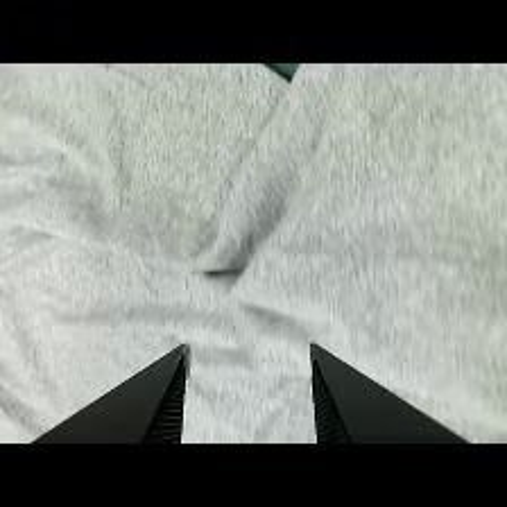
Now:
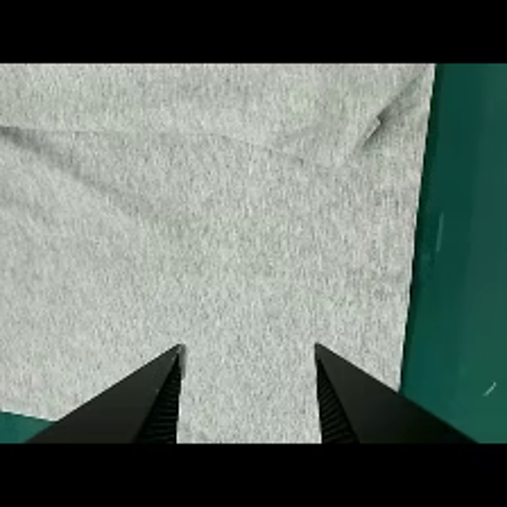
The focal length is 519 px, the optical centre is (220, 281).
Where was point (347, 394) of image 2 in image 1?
on the gripper
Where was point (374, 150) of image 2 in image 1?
out of view
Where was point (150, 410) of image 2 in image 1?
on the gripper
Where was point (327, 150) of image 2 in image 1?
out of view
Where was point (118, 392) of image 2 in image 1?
on the gripper
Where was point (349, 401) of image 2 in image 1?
on the gripper
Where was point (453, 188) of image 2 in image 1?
out of view
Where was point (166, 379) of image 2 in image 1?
on the gripper
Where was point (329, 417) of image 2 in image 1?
on the gripper
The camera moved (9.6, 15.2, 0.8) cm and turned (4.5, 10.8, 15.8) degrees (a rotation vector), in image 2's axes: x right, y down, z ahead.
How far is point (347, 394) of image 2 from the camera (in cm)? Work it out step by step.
In image 1: it moves with the camera, so can't triangulate
Depth ≈ 12.8 cm
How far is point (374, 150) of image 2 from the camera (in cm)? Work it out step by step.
In image 1: out of view, so can't triangulate
Depth ≈ 26.5 cm
